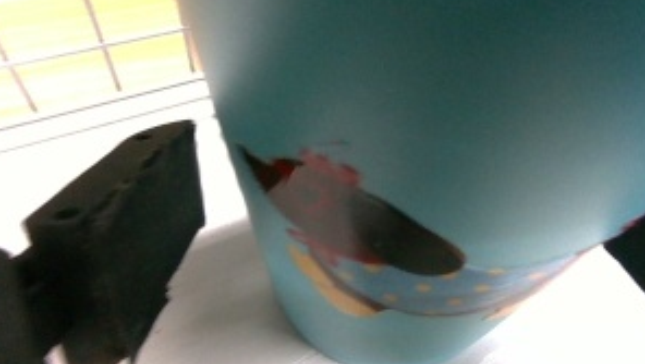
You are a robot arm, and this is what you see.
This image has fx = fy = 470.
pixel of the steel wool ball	not in frame
distance camera to the spot at (x=469, y=286)	0.061 m
teal cup pixel	(x=467, y=81)
